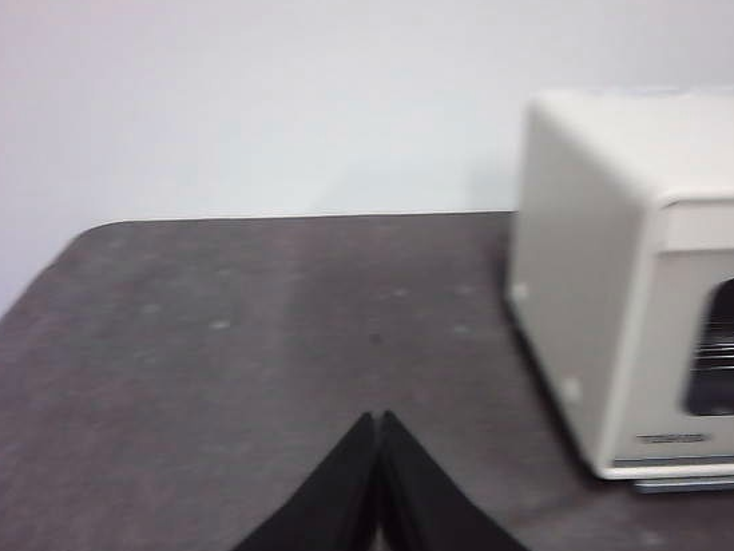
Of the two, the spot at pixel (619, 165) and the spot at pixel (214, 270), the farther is the spot at pixel (214, 270).
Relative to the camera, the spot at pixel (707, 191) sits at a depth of 269 mm.
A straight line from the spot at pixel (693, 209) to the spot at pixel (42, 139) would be 702 mm long.
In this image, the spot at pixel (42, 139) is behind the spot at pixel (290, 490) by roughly 335 mm.
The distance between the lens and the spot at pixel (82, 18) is 661 mm.
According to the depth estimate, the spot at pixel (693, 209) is 272 mm from the camera.
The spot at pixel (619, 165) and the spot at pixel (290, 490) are 273 mm apart.
